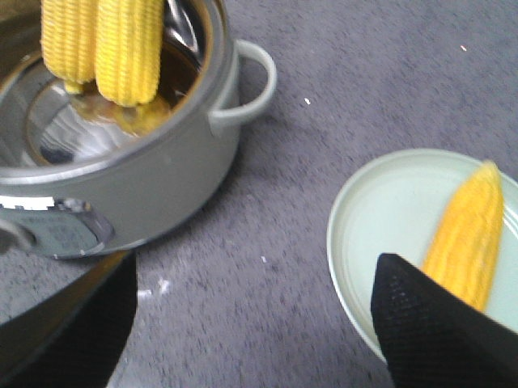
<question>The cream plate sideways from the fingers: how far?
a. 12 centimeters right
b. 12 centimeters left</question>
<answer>a</answer>
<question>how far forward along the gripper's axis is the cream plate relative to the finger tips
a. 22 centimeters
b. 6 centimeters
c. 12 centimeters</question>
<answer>a</answer>
